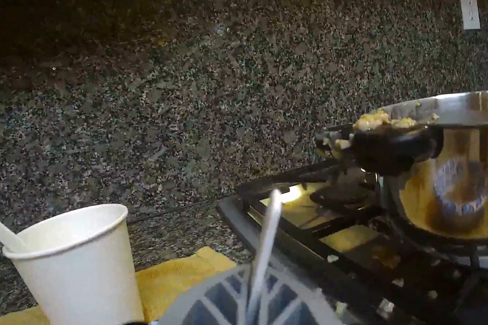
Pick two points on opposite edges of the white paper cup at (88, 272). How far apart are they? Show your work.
True span ≈ 6.9 cm
Opposite edges: (40, 305), (129, 245)
Apparent span = √((129 - 40)² + (305 - 245)²) = 107 px
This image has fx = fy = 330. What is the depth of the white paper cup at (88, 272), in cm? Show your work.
Depth = focal length × true span / apparent span = 330 × 6.9 / 107 = 21.3 cm
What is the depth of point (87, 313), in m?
0.204
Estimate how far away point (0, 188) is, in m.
0.477
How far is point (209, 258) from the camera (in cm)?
36.9
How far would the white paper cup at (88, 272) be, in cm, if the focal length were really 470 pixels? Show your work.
Depth = focal length × true span / apparent span = 470 × 6.9 / 107 = 30.3 cm
